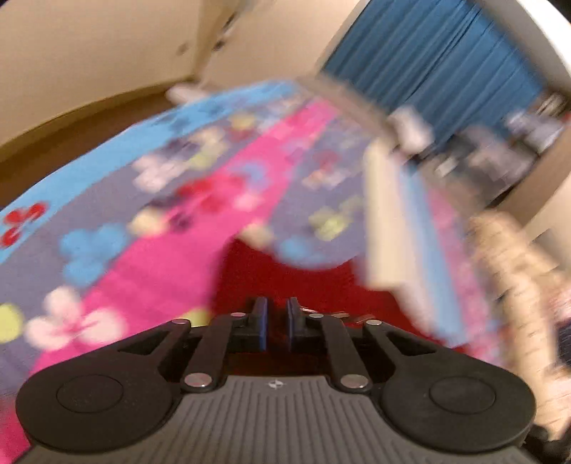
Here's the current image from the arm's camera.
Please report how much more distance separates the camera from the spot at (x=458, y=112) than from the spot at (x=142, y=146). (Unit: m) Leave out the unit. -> 1.51
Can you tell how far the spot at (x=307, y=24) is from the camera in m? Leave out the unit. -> 1.33
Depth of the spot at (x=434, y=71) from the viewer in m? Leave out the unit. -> 1.72
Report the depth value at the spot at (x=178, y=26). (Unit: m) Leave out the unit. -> 1.14
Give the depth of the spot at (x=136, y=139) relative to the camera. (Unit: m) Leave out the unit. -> 0.35
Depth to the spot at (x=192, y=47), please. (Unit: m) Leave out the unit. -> 1.42
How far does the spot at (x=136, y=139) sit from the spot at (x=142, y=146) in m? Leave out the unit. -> 0.02
